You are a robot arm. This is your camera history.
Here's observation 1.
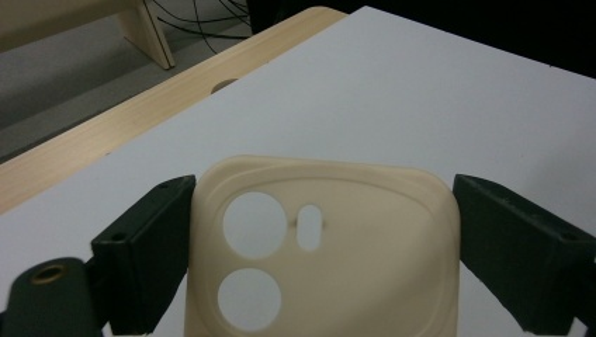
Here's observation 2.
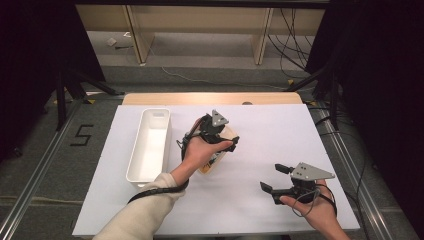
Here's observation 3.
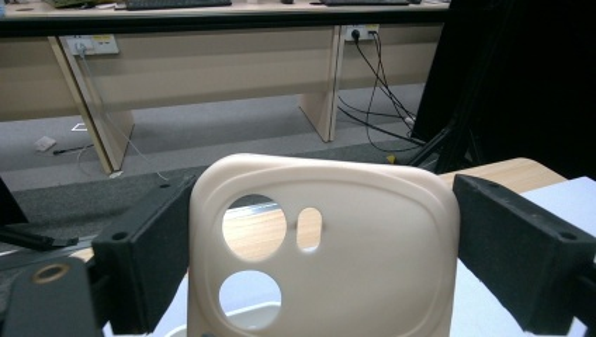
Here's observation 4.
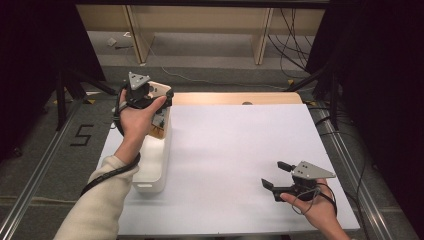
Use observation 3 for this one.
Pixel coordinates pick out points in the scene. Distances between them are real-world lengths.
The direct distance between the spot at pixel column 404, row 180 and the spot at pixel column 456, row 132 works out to 147.8 cm.
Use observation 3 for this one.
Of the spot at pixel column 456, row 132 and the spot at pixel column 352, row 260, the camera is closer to the spot at pixel column 352, row 260.
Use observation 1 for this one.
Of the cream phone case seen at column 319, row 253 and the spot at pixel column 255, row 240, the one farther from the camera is the spot at pixel column 255, row 240.
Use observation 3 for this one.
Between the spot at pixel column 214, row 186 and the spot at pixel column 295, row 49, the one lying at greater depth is the spot at pixel column 295, row 49.
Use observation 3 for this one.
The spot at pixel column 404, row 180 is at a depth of 8.8 cm.
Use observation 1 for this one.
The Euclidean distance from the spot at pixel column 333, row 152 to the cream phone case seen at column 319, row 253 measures 18.9 cm.
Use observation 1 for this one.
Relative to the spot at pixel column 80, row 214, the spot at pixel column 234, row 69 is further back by 16.0 cm.
